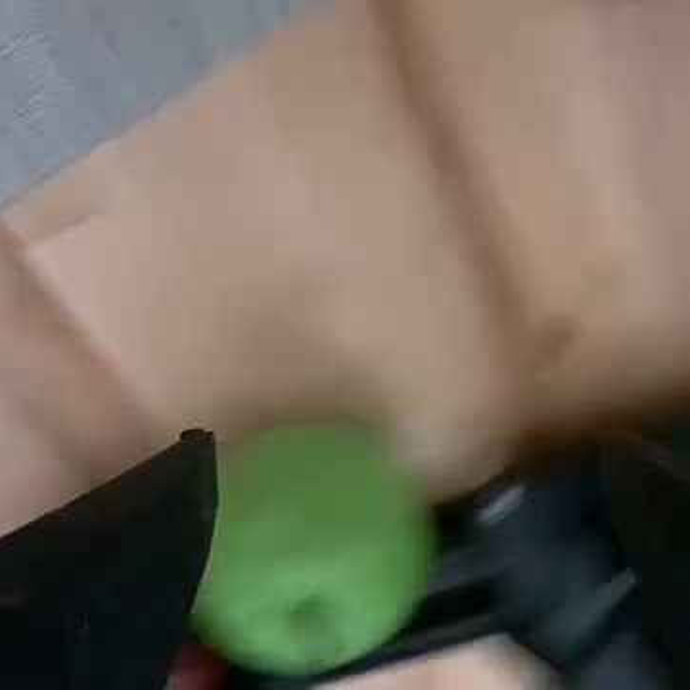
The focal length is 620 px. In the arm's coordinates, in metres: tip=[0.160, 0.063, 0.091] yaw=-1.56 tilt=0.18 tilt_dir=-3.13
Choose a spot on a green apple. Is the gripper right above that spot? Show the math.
Green apple: pixel (313, 547)
Going straight down, the gripper lands at: (397, 237)
Gap right in the picture: about -0.027 m
Gap up in the picture: about -0.088 m
Picture right, in the arm's axes = (cos(yaw), sin(yaw)) = (cos(-1.56), sin(-1.56)) = (0.011, -1.000)
Picture up, in the arm's axes = (-sin(yaw), cos(yaw)) = (1.000, 0.011)
Move = gap right * picture right + gap up * picture up = -0.027 * (0.011, -1.000) + (-0.088) * (1.000, 0.011) = (-0.088, 0.026) m
Goal = tip + move = (0.160, 0.063) + (-0.088, 0.026) = (0.072, 0.089) m
Length of the move = sqrt((-0.088)^2 + 0.026^2) = 0.092 m
Lined up (within 0.02 m)? 0.092 >= 0.02, so no
